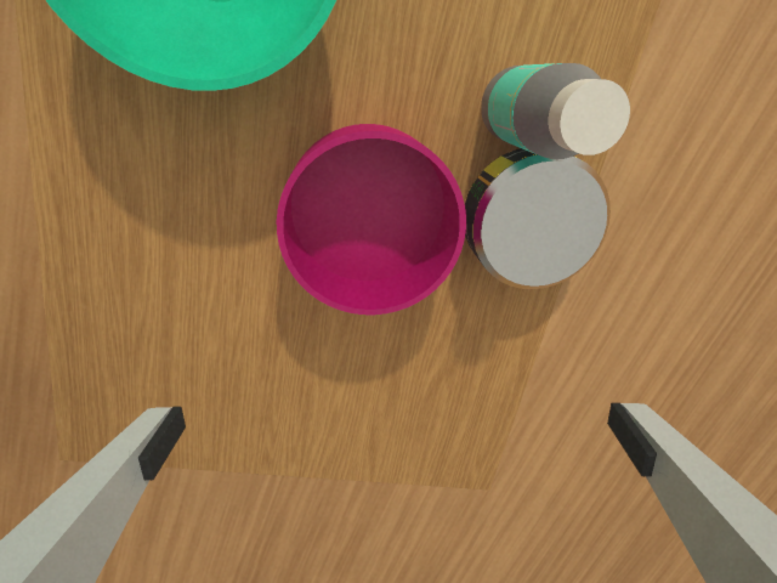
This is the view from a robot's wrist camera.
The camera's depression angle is 65 degrees.
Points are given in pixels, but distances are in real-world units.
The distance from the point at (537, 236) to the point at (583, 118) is 98 millimeters.
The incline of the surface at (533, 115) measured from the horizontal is 67 degrees.
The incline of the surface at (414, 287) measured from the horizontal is 90 degrees.
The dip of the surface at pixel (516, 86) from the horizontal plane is 90 degrees.
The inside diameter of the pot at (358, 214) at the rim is 98 millimeters.
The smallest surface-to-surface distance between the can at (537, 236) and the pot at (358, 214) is 9 millimeters.
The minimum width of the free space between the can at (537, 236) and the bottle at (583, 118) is 4 millimeters.
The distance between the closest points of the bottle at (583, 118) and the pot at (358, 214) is 36 millimeters.
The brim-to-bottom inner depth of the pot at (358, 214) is 43 millimeters.
